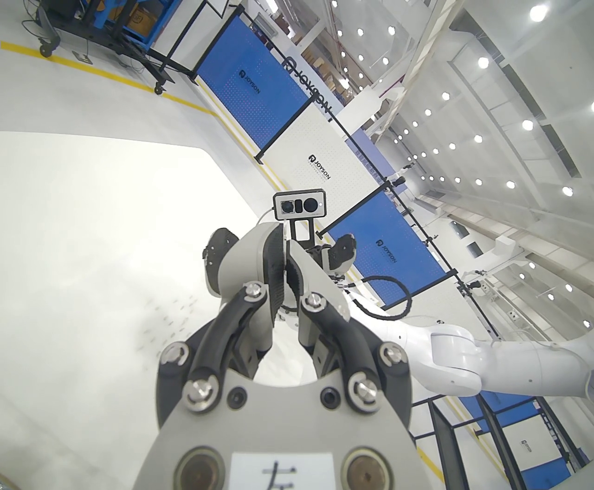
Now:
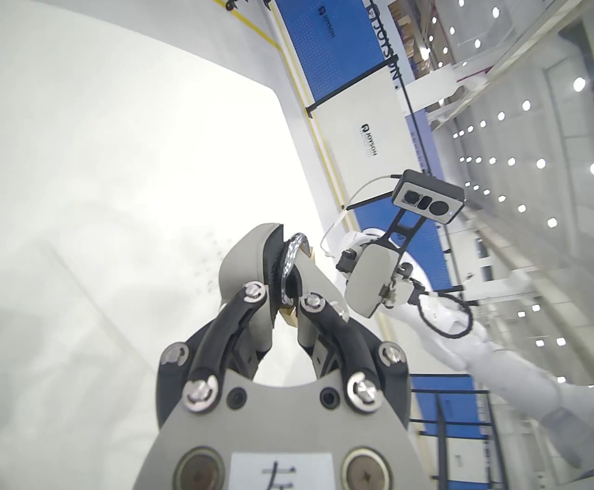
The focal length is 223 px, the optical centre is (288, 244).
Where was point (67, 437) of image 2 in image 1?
out of view
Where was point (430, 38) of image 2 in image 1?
[345, 69]
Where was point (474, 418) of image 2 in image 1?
[523, 397]
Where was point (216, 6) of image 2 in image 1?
[145, 93]
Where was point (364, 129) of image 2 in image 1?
[311, 159]
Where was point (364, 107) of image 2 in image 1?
[305, 142]
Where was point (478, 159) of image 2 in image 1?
[423, 154]
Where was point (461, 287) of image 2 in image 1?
[454, 271]
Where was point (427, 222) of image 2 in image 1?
[400, 222]
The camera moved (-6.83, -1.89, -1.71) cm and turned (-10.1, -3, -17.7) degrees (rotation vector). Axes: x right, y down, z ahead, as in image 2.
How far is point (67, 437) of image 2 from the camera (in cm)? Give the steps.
Match in image 1: out of view, so can't triangulate
Depth ≈ 15.5 cm
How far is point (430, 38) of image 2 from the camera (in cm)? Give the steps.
Match in image 1: (345, 69)
Lens distortion: too large to triangulate
Depth ≈ 455.4 cm
